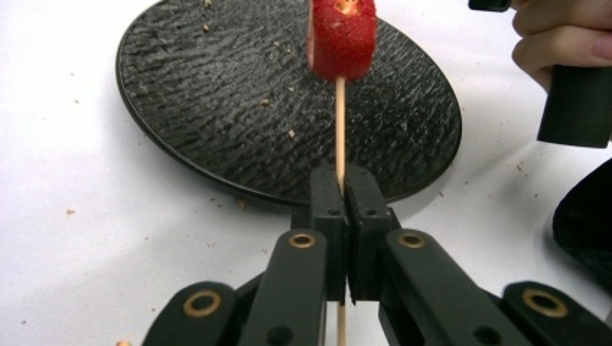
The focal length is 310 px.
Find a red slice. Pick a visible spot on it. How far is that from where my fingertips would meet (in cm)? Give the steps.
Where the fingertips would meet: at (333, 193), depth ≈ 11.4 cm
Red slice: at (342, 22), depth ≈ 8.5 cm
Ahead = object depth - fingertip depth = 8.5 - 11.4 = -2.9 cm
Right of the fingertips ≈ 0.0 cm
Down from the fingertips ≈ -4.8 cm
Total distance = sqrt(ahead^2 + right^2 + down^2) = sqrt((-2.9)^2 + 0.0^2 + (-4.8)^2) = 5.6 cm
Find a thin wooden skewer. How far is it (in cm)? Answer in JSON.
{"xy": [341, 323], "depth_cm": 8.8}
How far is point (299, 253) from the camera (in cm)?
6.7
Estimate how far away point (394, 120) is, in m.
0.199
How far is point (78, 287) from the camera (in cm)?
11.6
